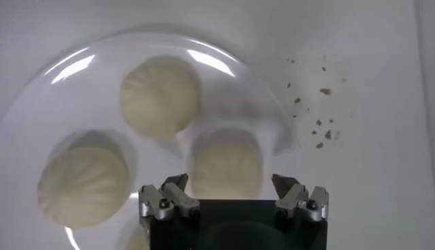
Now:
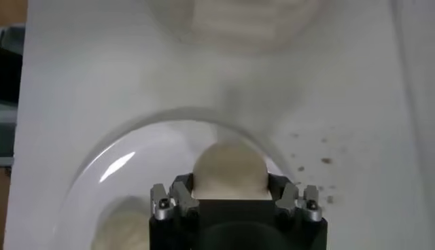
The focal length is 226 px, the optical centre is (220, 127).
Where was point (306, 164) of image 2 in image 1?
[303, 95]
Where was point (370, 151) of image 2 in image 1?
[373, 83]
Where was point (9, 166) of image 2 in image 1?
out of view
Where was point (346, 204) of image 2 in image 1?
[346, 139]
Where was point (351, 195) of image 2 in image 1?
[350, 131]
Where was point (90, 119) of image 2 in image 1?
[34, 33]
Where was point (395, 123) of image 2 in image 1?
[401, 53]
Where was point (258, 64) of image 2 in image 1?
out of view
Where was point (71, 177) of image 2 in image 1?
[13, 107]
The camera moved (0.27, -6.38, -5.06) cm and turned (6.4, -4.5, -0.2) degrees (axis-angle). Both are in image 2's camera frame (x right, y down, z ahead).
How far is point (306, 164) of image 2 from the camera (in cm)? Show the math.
Same point in image 1: (303, 95)
Lens distortion: small
Without the rotation = (303, 95) rotated by (-6.4, 4.5, 0.2) degrees = (323, 120)
Shift in y = 120 - 164 = -44 px
Pixels from centre = 120 - 127 = -7 px
Depth = (focal length * move down - pixels from centre * move ahead) / shift = (226 * (-6.38) - (-7) * (-5.06)) / (-44) = (-1441.88 - 35.42) / (-44) = -1477.3 / (-44) = 33.6 cm
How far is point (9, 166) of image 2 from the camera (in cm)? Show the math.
Same point in image 1: out of view, so can't triangulate
Estimated depth: about 83.8 cm
